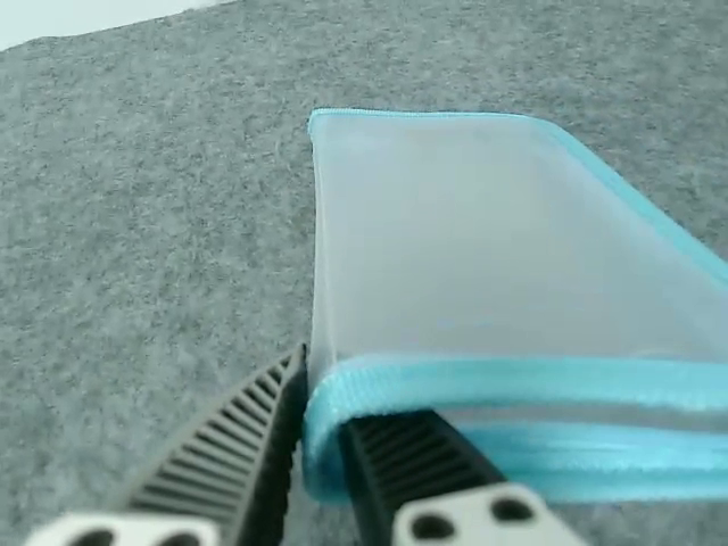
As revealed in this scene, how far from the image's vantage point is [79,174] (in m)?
0.27

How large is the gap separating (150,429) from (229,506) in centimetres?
13.2

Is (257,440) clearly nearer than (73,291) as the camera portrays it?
Yes

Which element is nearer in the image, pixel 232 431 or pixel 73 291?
pixel 232 431

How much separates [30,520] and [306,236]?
5.93 inches

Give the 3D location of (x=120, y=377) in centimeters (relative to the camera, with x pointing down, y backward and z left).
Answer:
(4.0, -20.8, 9.8)

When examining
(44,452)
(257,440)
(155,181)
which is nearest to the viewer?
(257,440)

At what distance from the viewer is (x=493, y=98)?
0.967 ft

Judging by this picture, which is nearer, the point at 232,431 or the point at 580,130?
the point at 232,431

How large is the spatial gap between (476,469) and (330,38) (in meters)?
0.32

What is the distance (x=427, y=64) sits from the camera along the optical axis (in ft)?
1.05

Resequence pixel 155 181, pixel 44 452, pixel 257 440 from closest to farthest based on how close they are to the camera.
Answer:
pixel 257 440 < pixel 44 452 < pixel 155 181

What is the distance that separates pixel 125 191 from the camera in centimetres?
26.3

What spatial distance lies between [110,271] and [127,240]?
0.02 metres

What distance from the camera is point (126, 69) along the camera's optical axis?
0.33m

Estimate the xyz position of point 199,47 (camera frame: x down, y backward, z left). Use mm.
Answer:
(-153, -341, 108)

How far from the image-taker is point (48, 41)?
35.2 cm

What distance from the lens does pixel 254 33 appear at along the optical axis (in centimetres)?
34.9

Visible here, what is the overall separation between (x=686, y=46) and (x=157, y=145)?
31.2cm

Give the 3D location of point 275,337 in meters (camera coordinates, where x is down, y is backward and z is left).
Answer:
(0.024, -0.209, 0.035)

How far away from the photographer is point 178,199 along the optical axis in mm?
256

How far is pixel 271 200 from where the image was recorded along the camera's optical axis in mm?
250

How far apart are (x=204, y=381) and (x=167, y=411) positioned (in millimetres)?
17
